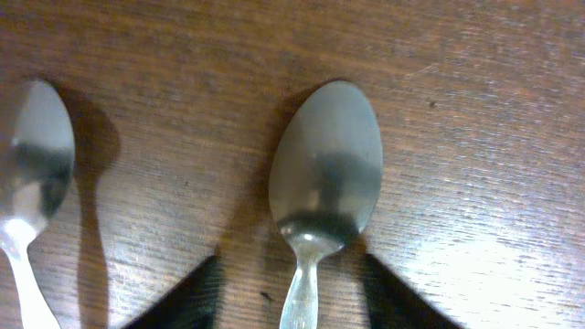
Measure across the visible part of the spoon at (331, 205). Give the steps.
True span ≈ 2.8 cm
Edges: (270, 205), (375, 205)
Apparent span = 375 - 270 = 105 px
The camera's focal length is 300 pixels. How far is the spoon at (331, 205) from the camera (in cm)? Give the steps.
Depth = focal length * true span / apparent span = 300 * 2.8 / 105 = 8.0 cm
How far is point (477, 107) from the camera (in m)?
0.081
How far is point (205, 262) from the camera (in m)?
0.085
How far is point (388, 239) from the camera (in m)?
0.093
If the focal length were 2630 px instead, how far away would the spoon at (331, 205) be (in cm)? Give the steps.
Depth = focal length * true span / apparent span = 2630 * 2.8 / 105 = 70.1 cm
